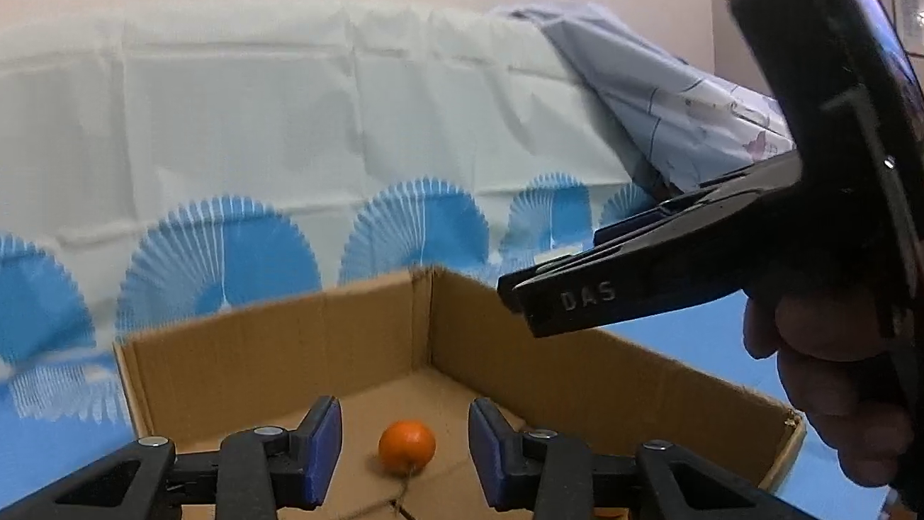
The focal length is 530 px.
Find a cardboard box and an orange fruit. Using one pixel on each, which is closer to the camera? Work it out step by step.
Cardboard box: pixel (420, 343), depth ≈ 49.4 cm
Orange fruit: pixel (408, 445), depth ≈ 34.7 cm
Depths: 34.7 < 49.4
Closer: orange fruit
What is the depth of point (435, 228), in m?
0.795
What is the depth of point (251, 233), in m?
0.638
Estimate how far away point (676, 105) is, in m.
0.923
